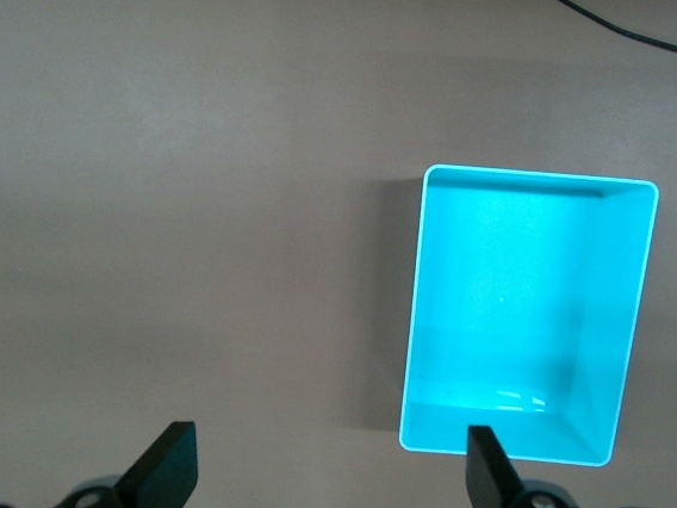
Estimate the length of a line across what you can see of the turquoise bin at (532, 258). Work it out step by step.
True span ≈ 24.1 cm
Opposite edges: (413, 304), (635, 325)
Span in the image = sqrt((635 - 413)^2 + (325 - 304)^2) = 223 px
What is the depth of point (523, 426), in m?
0.558
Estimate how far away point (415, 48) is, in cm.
51.9
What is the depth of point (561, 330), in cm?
56.7
